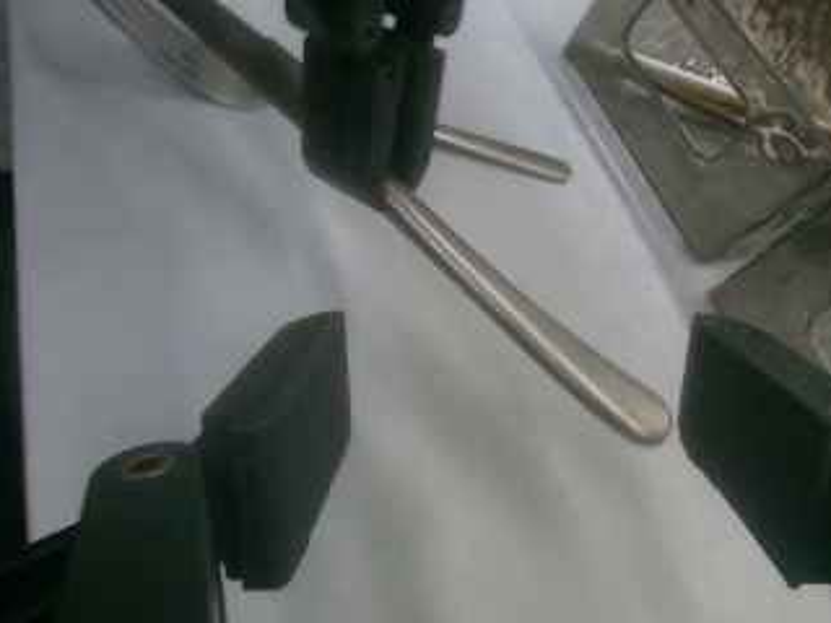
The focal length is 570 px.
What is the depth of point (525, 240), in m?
0.23
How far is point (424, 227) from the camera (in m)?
0.15
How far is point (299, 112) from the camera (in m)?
0.16
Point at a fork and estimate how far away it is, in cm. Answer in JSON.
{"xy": [175, 50], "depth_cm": 19.6}
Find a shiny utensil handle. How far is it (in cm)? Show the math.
Pixel: (562, 359)
Endpoints: (392, 210), (664, 435)
Apparent span = sqrt((664 - 392)^2 + (435 - 210)^2) = 353 px
Physical span: about 9.3 cm
Distance from the camera = focal length * physical span / apparent span = 570 * 9.3 / 353 = 15.0 cm
